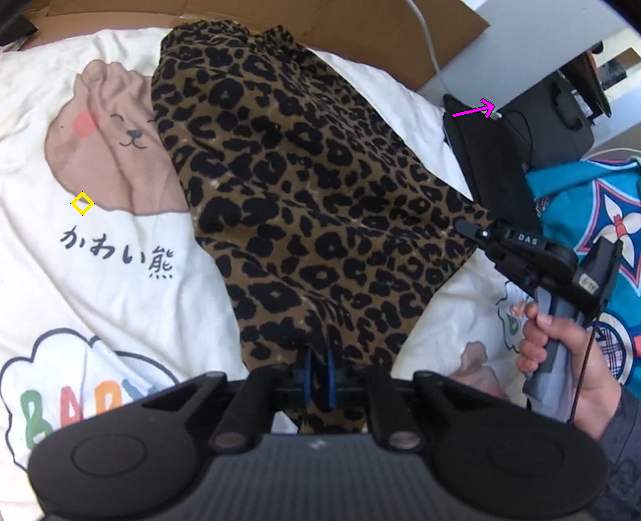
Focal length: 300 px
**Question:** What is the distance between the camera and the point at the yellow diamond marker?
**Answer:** 16.2 centimetres

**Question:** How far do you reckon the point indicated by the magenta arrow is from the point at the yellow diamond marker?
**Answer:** 69.8 centimetres

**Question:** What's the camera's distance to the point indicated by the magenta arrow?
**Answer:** 45.6 centimetres

